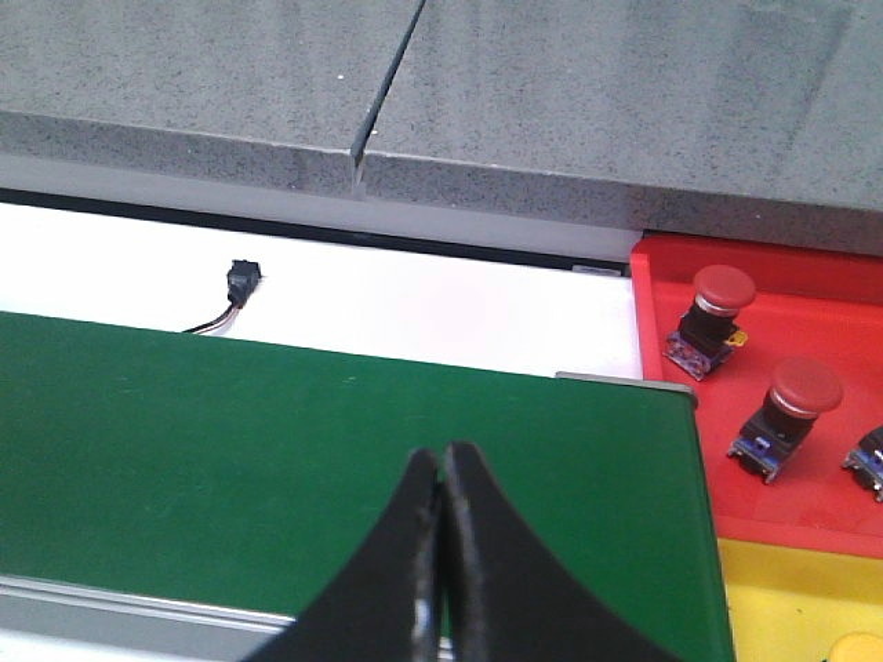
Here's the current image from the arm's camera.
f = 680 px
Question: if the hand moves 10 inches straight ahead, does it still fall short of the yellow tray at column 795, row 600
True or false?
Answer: False

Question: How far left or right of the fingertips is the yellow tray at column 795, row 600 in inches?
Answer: Right by 7.4 inches

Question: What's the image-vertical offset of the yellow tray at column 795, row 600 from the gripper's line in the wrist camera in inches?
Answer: Down by 7.9 inches

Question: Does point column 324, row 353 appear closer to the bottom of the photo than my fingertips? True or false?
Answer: False

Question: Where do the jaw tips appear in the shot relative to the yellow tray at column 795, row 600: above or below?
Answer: Above

